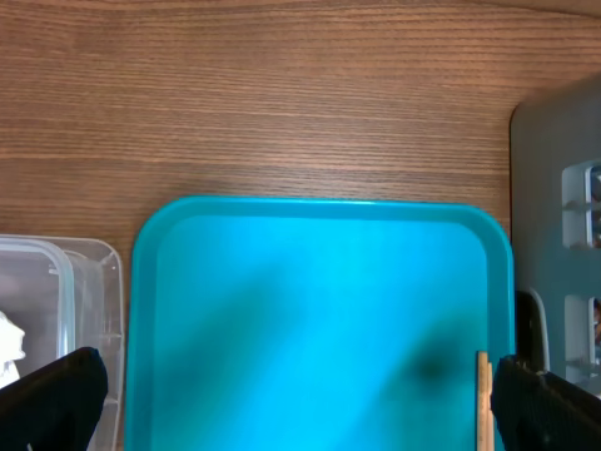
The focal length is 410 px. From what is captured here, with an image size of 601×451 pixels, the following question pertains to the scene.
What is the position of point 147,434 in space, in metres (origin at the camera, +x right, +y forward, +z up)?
(-0.111, 0.293, -0.151)

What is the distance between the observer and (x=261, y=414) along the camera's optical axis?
1.014ft

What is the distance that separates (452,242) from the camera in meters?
0.34

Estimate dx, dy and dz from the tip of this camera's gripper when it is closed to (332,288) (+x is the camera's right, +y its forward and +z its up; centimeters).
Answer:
(2.6, 23.0, -1.7)

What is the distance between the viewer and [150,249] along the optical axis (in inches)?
11.76

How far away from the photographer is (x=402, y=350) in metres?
0.33

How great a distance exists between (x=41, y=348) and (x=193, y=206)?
0.14 metres

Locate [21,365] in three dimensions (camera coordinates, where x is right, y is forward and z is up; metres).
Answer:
(-0.195, 0.282, -0.098)

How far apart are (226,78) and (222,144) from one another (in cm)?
5.5

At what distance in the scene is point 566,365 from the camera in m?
0.30

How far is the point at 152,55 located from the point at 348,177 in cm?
18.3

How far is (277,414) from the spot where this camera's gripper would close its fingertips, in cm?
24.3

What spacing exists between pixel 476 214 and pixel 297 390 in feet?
0.66

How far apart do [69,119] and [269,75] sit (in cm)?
15.8

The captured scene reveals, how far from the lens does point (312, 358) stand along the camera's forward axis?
0.32 m

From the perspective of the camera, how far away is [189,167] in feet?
1.04

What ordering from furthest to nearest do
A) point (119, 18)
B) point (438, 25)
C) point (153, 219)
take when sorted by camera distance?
1. point (438, 25)
2. point (119, 18)
3. point (153, 219)

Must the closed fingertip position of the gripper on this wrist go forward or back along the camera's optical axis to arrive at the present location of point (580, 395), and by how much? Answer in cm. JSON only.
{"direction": "back", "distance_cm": 2.4}

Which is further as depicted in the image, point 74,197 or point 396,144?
point 396,144

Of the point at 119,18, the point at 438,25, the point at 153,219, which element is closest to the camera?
the point at 153,219

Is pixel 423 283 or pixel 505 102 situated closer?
pixel 423 283

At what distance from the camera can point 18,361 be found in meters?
0.28

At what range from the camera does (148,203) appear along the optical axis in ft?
1.02

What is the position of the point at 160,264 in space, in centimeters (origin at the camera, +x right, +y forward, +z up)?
(-10.5, 30.6, -3.0)

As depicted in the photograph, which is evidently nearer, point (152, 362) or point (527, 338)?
point (152, 362)

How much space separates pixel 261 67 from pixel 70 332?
0.785 feet

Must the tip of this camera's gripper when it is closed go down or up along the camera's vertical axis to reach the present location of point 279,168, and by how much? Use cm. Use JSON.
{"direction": "up", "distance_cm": 8.0}
